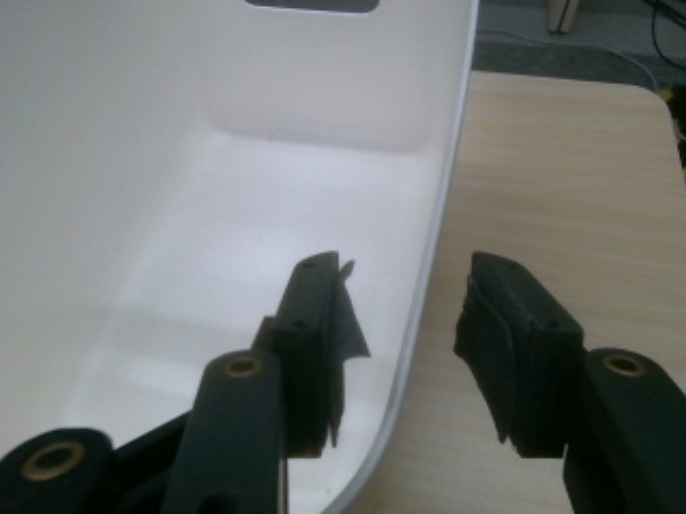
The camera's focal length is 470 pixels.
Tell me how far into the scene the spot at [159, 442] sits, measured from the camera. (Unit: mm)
65 millimeters, roughly.

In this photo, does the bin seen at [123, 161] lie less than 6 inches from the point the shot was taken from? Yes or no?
No.

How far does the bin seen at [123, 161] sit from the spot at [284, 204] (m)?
Somewhere around 0.10 meters.

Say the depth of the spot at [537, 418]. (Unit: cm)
That's 7 centimeters.

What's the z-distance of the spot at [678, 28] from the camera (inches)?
The depth is 51 inches.

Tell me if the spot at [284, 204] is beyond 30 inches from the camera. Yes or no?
No.

